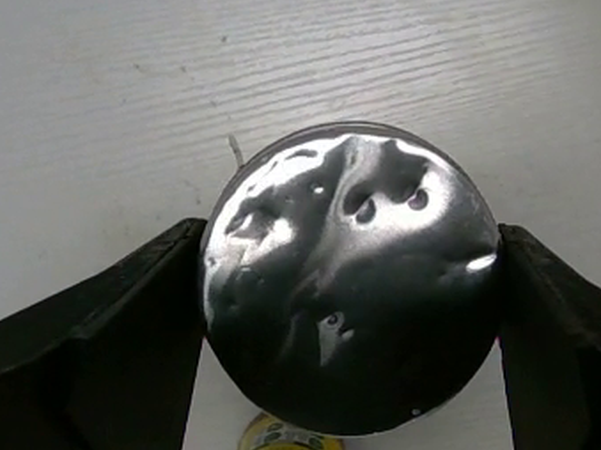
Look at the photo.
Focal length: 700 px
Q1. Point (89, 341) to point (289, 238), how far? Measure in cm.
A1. roughly 4.6 cm

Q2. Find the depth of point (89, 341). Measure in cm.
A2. roughly 9.1 cm

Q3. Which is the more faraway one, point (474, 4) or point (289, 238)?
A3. point (474, 4)

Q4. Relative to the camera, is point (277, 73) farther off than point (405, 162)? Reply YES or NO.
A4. YES

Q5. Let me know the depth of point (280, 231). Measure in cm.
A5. roughly 12.9 cm

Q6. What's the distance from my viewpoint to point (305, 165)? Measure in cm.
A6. roughly 12.8 cm

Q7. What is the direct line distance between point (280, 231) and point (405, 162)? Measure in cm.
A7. roughly 2.6 cm

